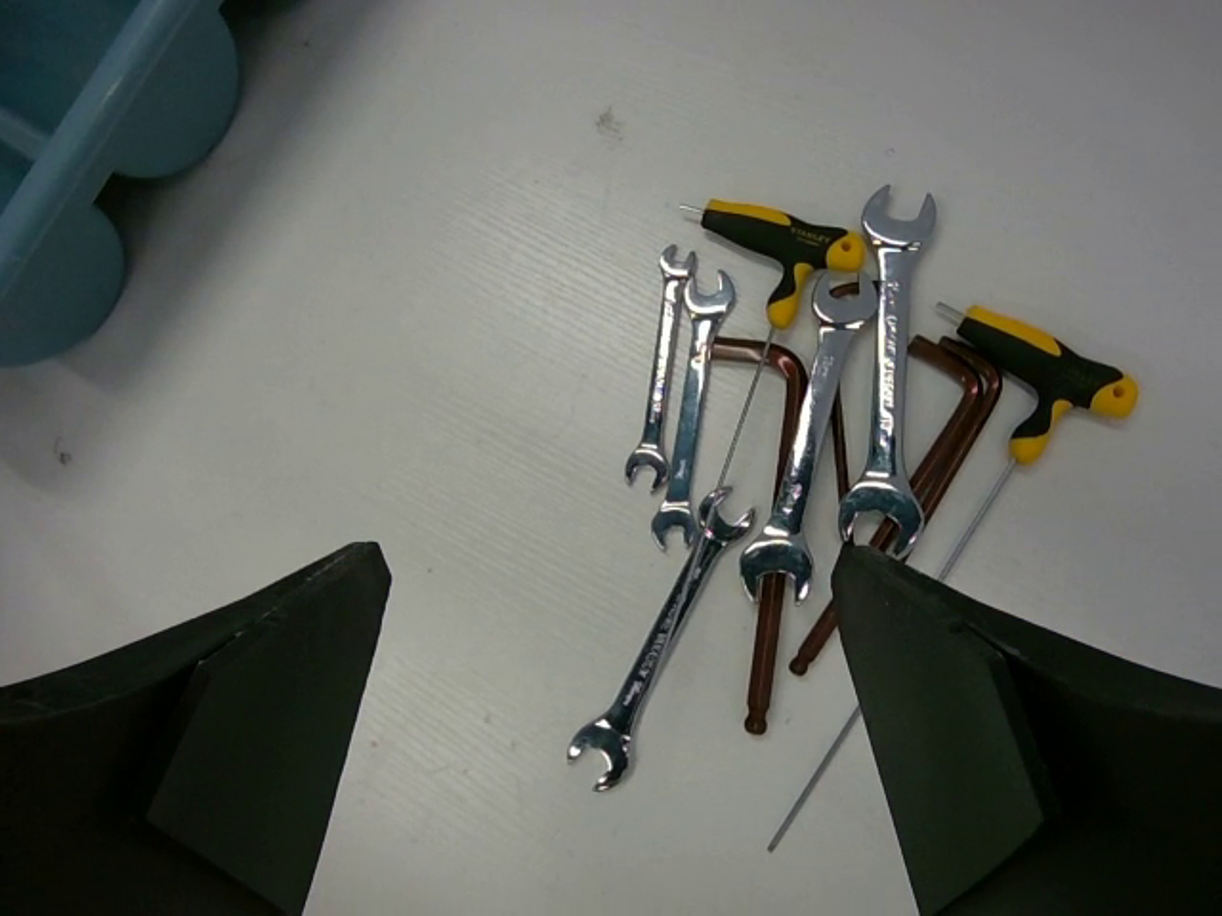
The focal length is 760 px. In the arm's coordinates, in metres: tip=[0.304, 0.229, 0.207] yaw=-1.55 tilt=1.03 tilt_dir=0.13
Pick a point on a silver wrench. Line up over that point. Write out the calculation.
Silver wrench: at (608, 733)
Going straight down, the gripper lands at: (689, 570)
Error right in the picture ≈ -0.039 m
Error up in the picture ≈ -0.073 m
Picture right, in the arm's axes = (cos(yaw), sin(yaw)) = (cos(-1.55), sin(-1.55)) = (0.021, -1.000)
Picture up, in the arm's axes = (-sin(yaw), cos(yaw)) = (1.000, 0.021)
Move = error right · picture right + error up · picture up = -0.039 · (0.021, -1.000) + (-0.073) · (1.000, 0.021) = (-0.074, 0.037) m
Target = tip + move = (0.304, 0.229) + (-0.074, 0.037) = (0.230, 0.266) m
Length of the move = √((-0.074)² + 0.037²) = 0.083 m
Lined up already (within 0.02 m)? 0.083 ≥ 0.02, so no
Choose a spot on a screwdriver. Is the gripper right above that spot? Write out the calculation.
Screwdriver: at (1066, 380)
Going straight down, the gripper lands at: (689, 570)
Error right in the picture ≈ 0.162 m
Error up in the picture ≈ 0.079 m
Picture right, in the arm's axes = (cos(yaw), sin(yaw)) = (cos(-1.55), sin(-1.55)) = (0.021, -1.000)
Picture up, in the arm's axes = (-sin(yaw), cos(yaw)) = (1.000, 0.021)
Move = error right · picture right + error up · picture up = 0.162 · (0.021, -1.000) + 0.079 · (1.000, 0.021) = (0.082, -0.160) m
Target = tip + move = (0.304, 0.229) + (0.082, -0.160) = (0.386, 0.069) m
Length of the move = √(0.082² + (-0.160)²) = 0.180 m
Lined up (within 0.02 m)? 0.180 ≥ 0.02, so no
